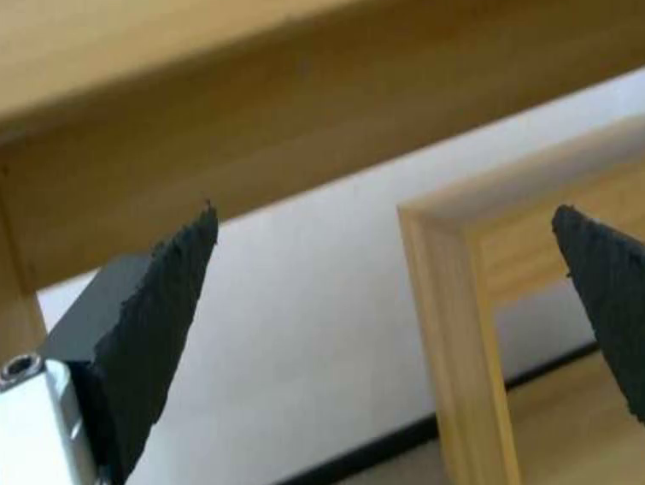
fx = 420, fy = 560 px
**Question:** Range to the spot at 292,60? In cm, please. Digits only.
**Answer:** 67.9

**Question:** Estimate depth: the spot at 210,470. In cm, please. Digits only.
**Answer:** 101.8

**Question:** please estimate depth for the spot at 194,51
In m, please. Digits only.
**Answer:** 0.325

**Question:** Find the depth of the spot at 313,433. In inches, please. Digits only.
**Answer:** 40.3

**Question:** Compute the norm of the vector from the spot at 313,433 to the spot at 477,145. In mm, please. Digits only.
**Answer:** 671

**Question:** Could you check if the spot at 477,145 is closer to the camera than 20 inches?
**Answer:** No

